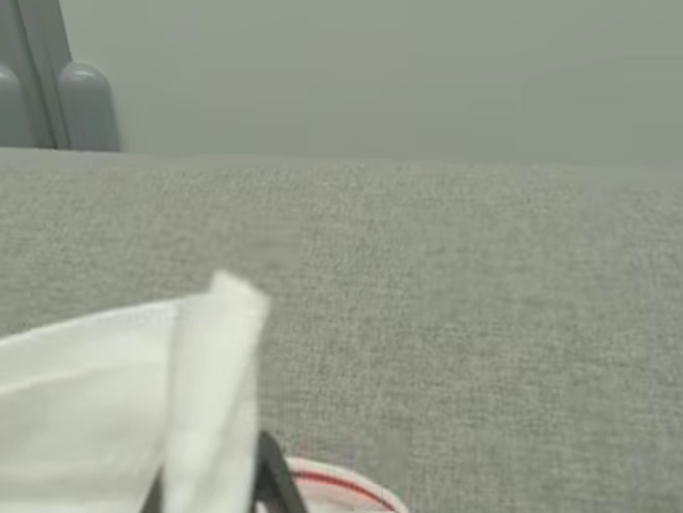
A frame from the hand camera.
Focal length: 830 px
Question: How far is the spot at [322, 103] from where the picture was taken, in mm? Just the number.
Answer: 632

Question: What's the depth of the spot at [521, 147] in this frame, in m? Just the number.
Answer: 0.649

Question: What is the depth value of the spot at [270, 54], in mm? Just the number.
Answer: 610

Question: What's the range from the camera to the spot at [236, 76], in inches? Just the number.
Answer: 24.5

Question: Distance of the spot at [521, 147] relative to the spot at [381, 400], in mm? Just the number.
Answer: 459

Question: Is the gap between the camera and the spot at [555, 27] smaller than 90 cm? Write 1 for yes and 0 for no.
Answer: 1

